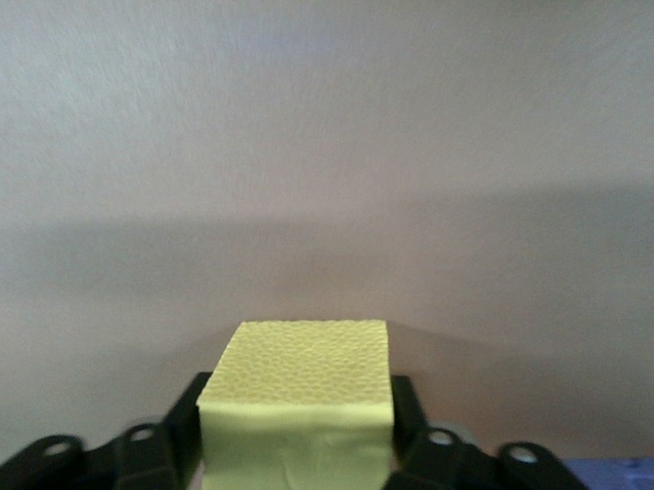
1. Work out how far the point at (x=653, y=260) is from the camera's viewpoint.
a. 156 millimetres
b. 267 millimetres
a
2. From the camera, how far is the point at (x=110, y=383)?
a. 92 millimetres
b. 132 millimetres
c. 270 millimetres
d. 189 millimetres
d
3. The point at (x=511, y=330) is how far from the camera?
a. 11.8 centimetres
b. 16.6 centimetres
b
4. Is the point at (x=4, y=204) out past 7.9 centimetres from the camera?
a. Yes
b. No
a
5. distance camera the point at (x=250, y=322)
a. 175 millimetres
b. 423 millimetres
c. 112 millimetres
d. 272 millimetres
a
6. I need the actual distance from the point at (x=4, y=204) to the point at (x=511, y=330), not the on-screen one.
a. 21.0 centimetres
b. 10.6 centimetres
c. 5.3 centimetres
a
